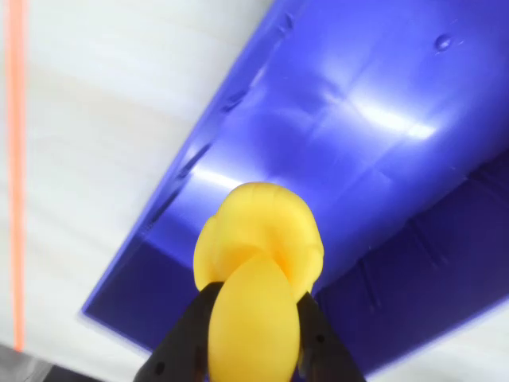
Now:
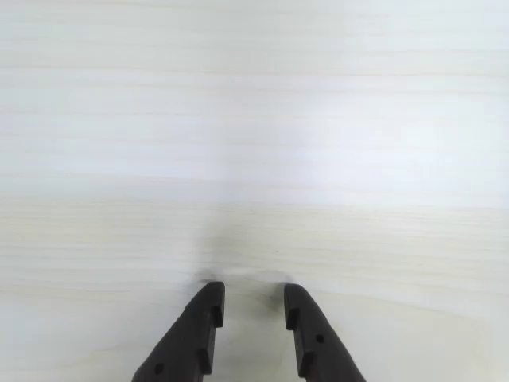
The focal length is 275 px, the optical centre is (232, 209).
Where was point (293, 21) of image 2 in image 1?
out of view
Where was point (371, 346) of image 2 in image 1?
out of view
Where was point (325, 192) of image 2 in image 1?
out of view
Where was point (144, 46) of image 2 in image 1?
out of view
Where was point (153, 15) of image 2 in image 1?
out of view
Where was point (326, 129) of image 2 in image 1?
out of view
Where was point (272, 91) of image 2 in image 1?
out of view
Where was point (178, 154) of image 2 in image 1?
out of view
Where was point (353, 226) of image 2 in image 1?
out of view
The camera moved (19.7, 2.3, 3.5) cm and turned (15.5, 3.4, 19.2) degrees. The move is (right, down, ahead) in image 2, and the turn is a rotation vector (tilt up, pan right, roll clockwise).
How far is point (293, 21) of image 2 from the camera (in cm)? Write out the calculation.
In image 1: out of view, so can't triangulate
Depth: about 12.6 cm
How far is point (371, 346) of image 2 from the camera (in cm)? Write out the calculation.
In image 1: out of view, so can't triangulate
Depth: about 12.8 cm
